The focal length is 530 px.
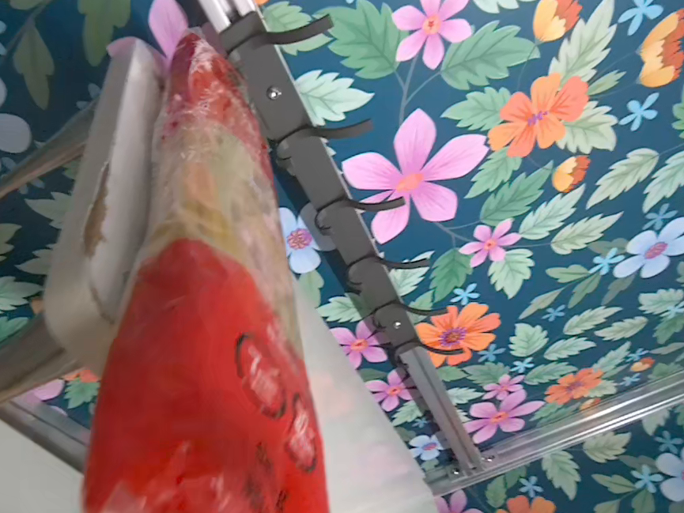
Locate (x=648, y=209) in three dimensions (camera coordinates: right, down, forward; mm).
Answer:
(316, -42, 616)

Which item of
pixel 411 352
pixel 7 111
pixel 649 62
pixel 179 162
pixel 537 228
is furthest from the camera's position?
pixel 411 352

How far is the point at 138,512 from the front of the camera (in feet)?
0.290

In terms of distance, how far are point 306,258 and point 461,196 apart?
16.1 cm

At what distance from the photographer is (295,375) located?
0.489ft

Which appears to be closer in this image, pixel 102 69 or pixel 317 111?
pixel 102 69

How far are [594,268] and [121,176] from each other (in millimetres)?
611

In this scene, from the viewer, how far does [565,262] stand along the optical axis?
25.46 inches

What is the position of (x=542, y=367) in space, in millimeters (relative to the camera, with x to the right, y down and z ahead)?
(281, 154, 796)

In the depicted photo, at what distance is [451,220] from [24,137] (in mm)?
396

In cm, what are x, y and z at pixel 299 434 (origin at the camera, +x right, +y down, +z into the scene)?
(-1.2, 4.5, 13.8)

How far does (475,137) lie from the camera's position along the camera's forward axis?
1.649 ft

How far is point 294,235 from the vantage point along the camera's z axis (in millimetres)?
528

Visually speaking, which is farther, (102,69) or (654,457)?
(654,457)

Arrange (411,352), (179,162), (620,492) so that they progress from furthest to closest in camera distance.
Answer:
(620,492), (411,352), (179,162)

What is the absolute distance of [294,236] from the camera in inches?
20.79

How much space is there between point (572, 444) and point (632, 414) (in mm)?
98

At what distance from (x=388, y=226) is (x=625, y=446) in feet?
2.016

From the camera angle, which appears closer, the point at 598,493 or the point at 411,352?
the point at 411,352

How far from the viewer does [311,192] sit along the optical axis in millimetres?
448

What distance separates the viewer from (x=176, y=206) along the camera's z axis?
0.513 ft

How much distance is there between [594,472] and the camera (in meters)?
0.881

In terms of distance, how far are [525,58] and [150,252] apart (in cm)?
40.5
